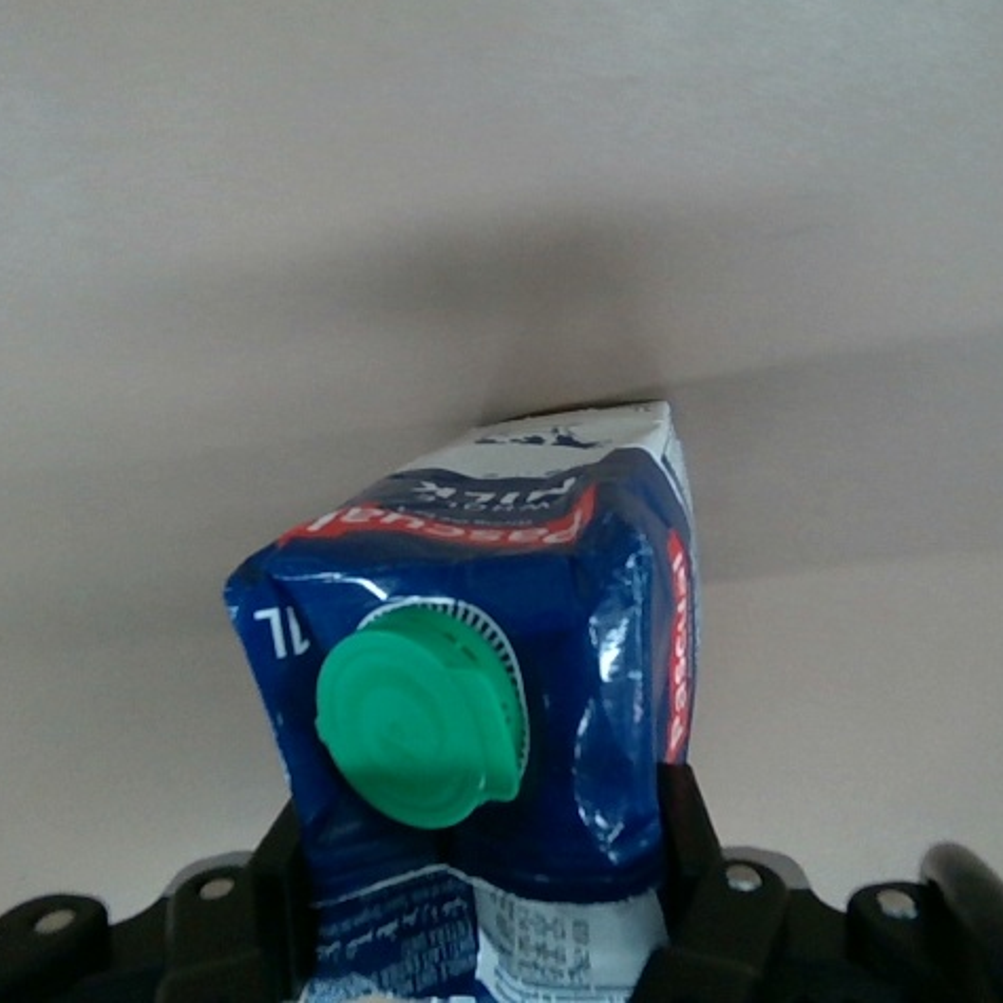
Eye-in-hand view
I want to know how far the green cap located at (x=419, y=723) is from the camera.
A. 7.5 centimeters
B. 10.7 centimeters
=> B
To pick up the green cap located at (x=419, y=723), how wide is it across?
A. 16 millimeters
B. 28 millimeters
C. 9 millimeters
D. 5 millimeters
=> B
